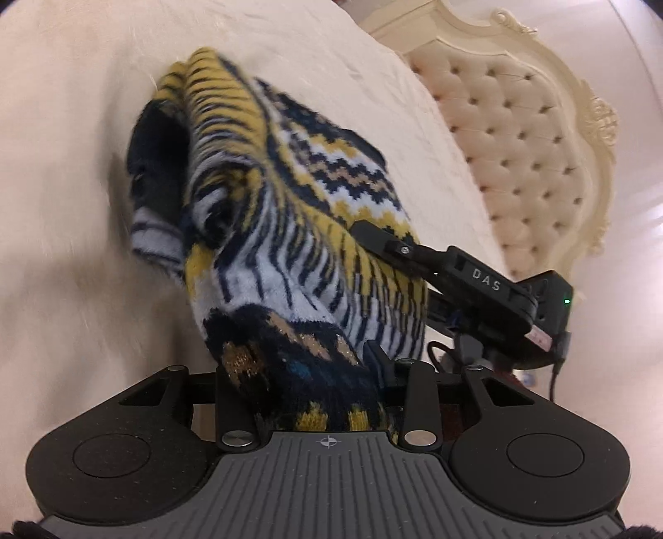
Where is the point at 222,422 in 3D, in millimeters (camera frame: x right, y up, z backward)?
(-25, -35, -65)

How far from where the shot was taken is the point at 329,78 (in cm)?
32.6

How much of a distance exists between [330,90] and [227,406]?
34.8cm

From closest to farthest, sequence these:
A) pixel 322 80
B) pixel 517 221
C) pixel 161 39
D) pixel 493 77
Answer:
pixel 161 39
pixel 322 80
pixel 493 77
pixel 517 221

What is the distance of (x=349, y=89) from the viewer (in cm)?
37.8

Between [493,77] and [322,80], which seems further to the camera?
[493,77]

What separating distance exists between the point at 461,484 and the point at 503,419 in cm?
2.5

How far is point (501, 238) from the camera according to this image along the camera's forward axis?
1.33 meters

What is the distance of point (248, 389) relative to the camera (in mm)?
75

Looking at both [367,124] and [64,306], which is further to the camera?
[367,124]

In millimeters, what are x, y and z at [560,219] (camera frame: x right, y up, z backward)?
(1129, 273, -1161)

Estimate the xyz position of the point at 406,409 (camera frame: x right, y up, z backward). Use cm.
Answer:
(2.0, -3.4, -7.2)

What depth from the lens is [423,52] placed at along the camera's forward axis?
3.477ft

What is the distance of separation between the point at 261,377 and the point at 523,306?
15.8 cm

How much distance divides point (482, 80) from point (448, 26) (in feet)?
1.01

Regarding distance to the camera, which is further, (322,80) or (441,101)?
(441,101)

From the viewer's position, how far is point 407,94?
846 millimetres

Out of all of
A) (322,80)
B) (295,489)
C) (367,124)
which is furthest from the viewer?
(367,124)

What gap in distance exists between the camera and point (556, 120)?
955 millimetres

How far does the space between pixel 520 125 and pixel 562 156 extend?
0.25 metres

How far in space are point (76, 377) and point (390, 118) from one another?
0.60 meters

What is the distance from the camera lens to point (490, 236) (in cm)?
109.2

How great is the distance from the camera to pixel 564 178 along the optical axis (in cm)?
106.0
